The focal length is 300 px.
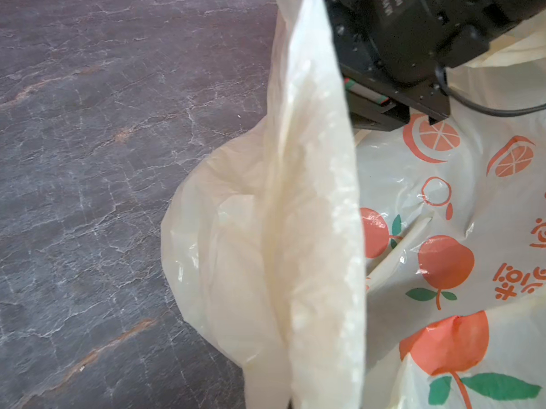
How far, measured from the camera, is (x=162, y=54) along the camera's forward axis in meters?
0.371

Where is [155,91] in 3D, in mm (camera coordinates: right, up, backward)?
(-121, 113, -341)

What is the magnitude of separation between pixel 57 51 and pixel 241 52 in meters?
0.196

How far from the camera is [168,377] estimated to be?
21.7 cm

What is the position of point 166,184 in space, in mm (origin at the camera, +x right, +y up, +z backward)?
(-90, 18, -286)

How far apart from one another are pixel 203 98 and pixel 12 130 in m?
0.167

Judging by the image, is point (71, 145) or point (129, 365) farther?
point (71, 145)

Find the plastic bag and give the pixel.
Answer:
(316, 244)

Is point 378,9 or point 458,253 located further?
point 458,253

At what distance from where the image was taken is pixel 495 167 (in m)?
0.234

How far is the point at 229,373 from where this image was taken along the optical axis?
0.707ft

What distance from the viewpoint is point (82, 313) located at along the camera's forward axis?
0.782 ft

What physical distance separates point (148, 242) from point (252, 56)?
0.235 m

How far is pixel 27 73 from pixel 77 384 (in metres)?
0.297

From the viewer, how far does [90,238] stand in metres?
0.264

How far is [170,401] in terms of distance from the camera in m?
0.211

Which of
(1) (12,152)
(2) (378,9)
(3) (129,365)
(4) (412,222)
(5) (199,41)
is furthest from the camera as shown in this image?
(5) (199,41)

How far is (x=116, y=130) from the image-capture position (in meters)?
0.316
